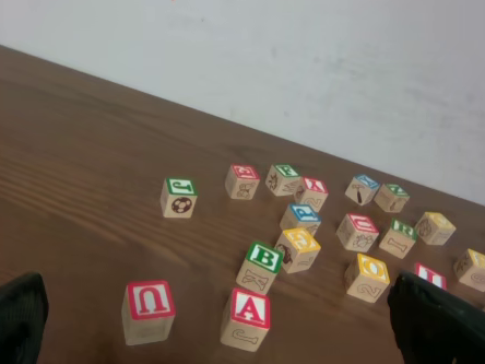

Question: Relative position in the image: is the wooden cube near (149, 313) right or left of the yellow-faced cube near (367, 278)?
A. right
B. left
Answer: B

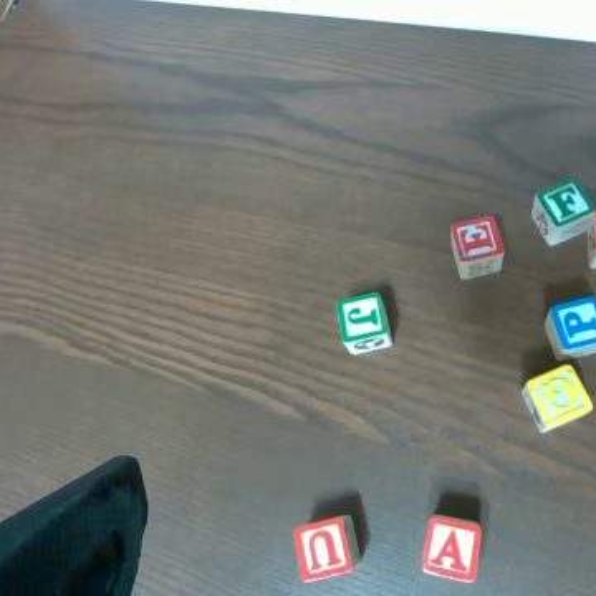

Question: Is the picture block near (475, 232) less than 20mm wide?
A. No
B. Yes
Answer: A

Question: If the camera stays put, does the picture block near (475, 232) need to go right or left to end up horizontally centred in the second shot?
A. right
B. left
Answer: B

